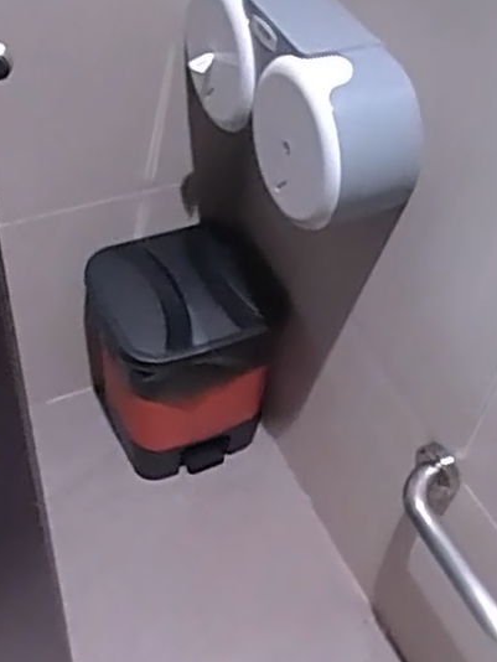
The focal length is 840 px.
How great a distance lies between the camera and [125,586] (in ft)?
4.241

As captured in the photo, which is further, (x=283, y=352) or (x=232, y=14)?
(x=283, y=352)

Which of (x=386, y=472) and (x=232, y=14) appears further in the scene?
(x=386, y=472)

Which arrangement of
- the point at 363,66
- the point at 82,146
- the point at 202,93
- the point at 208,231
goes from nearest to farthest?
the point at 363,66
the point at 202,93
the point at 82,146
the point at 208,231

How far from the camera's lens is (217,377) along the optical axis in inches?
46.45

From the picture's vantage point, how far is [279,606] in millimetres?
1263

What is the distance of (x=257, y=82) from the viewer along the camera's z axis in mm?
935

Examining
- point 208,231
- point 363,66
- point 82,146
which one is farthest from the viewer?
point 208,231

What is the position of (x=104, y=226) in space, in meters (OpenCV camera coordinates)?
(-0.214, -0.157, 1.262)

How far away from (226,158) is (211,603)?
26.32 inches

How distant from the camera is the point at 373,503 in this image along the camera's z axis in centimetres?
131.4

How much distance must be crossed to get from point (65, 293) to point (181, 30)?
0.490 m

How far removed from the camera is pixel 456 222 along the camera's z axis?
100.9 cm

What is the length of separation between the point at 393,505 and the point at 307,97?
27.72 inches

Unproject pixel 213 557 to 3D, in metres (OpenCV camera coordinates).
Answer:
(-0.055, 0.359, 1.327)

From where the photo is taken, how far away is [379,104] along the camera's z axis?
3.100 ft

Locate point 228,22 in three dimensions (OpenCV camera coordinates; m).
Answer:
(-0.023, -0.357, 0.978)

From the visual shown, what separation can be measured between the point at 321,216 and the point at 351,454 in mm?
545

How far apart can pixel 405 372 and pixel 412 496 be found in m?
0.249

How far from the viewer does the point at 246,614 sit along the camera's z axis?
1.260 meters

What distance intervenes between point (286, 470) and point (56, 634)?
0.525 meters

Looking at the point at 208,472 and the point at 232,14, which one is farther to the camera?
the point at 208,472

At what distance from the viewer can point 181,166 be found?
125.6 cm
